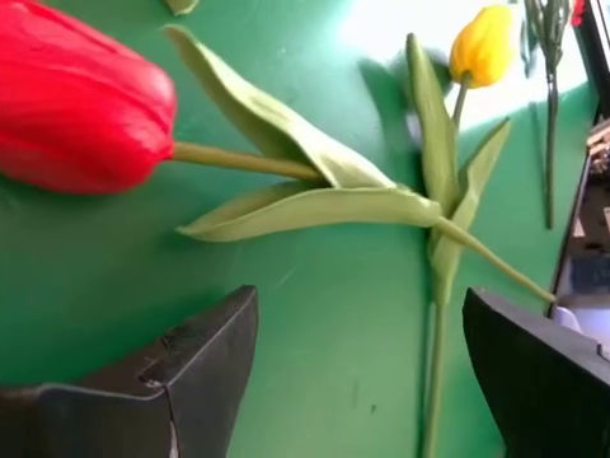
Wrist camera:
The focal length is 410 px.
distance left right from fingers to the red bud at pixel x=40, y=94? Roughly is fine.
Left by 0.06 meters.
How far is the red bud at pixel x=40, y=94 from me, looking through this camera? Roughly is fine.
Around 0.07 meters.
